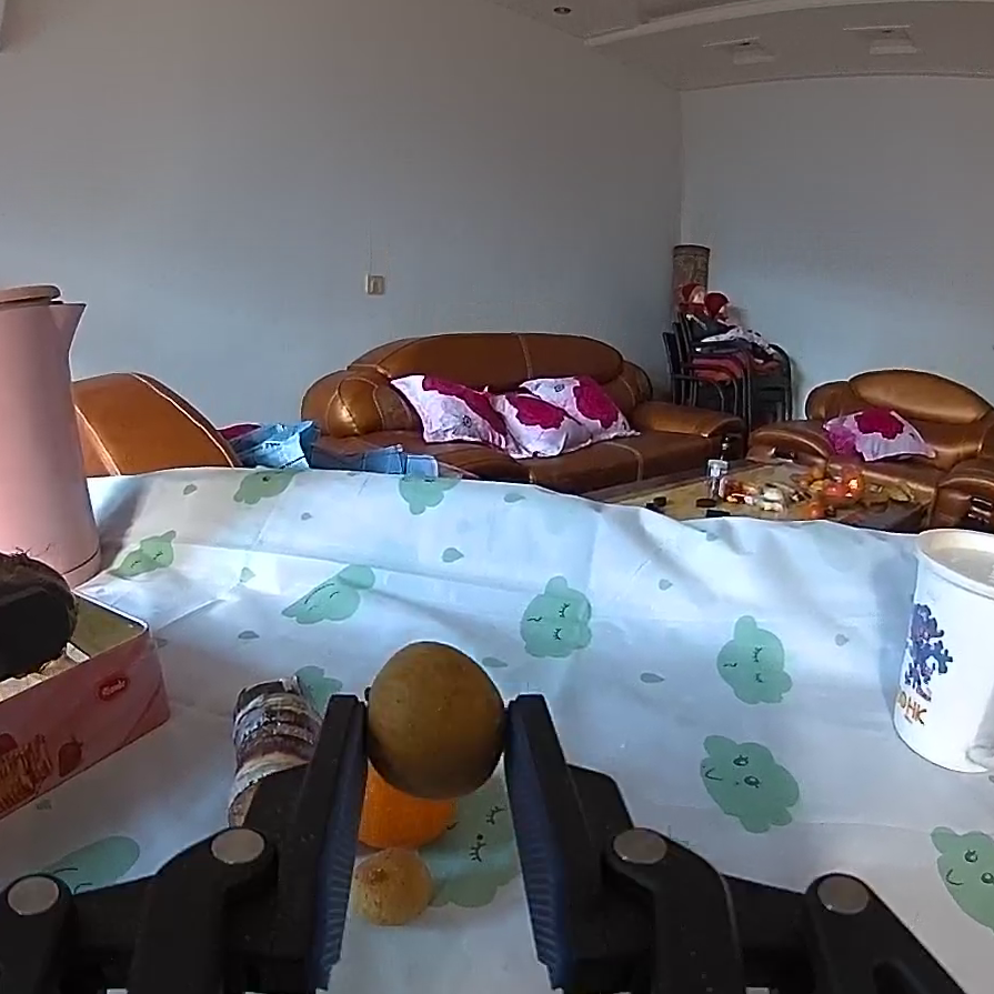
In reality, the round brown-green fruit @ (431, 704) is 2 cm wide.
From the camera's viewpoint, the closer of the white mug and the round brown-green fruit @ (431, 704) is the round brown-green fruit.
